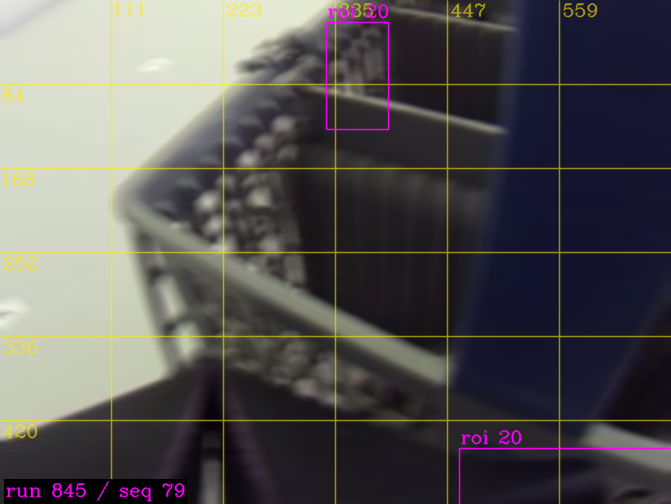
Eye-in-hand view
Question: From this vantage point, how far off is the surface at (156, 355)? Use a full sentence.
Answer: Looking through the camera, the surface at (156, 355) is about 211 mm away.

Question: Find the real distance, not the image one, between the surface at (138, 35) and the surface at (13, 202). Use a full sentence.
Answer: The direct distance between the surface at (138, 35) and the surface at (13, 202) works out to 216 mm.

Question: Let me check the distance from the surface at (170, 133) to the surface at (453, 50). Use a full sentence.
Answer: The vector from the surface at (170, 133) to the surface at (453, 50) has a length of 196 mm.

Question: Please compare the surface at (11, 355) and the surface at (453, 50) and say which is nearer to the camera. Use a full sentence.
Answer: Looking at the surface at (11, 355) and the surface at (453, 50), the camera sits closer to the surface at (453, 50).

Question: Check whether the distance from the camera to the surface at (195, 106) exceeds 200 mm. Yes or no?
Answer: Yes

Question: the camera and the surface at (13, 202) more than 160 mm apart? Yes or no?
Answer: Yes

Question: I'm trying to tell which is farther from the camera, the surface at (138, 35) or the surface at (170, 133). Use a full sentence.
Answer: Seen from the camera, of the surface at (138, 35) and the surface at (170, 133) the further one is the surface at (138, 35).

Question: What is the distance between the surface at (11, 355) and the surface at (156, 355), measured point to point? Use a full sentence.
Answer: The segment joining the surface at (11, 355) and the surface at (156, 355) has a length of 71 mm.

